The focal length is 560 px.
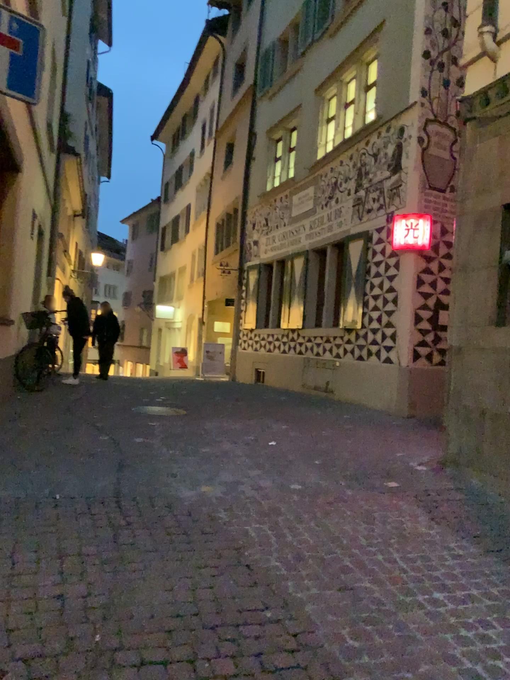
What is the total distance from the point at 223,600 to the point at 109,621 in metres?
0.54

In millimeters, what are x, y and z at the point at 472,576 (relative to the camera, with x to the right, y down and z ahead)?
(1204, 1342, 3098)

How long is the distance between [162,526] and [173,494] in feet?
1.89

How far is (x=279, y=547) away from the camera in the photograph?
3260mm

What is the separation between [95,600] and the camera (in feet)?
8.03

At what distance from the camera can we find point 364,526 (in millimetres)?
3715

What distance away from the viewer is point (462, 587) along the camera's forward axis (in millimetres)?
2965

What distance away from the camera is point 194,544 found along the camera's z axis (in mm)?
3166

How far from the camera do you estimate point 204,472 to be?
15.0 ft

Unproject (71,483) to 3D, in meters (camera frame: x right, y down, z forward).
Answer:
(-1.25, 1.04, 3.87)

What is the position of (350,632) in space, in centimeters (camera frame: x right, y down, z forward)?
(43, 132, 248)

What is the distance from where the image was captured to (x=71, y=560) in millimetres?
2779

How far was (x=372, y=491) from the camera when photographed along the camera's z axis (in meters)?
4.50

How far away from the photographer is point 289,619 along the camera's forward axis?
2.52 meters
